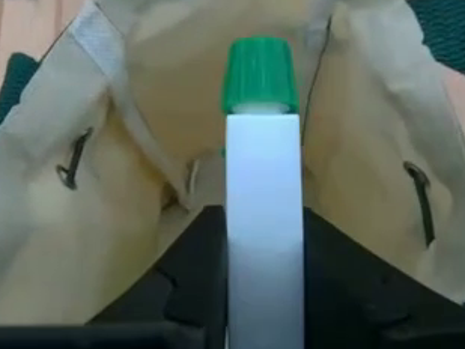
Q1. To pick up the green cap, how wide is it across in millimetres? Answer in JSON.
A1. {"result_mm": 14}

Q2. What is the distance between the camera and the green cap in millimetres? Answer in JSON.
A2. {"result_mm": 96}

